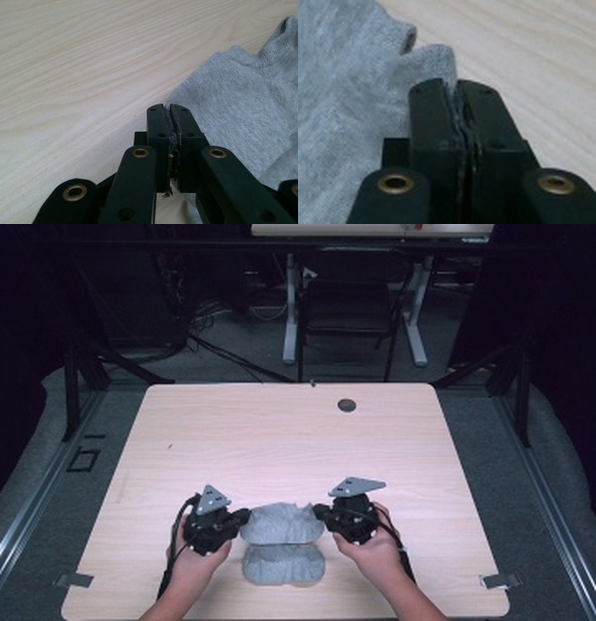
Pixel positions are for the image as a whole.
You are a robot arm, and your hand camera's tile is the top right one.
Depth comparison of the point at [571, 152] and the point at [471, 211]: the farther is the point at [571, 152].
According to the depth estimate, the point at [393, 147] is 0.088 metres from the camera.
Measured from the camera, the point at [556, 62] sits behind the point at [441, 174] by 0.129 metres.
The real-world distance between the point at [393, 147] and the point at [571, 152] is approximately 0.114 metres.
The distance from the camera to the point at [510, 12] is 0.222 metres.
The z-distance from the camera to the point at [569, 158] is 0.182 metres.
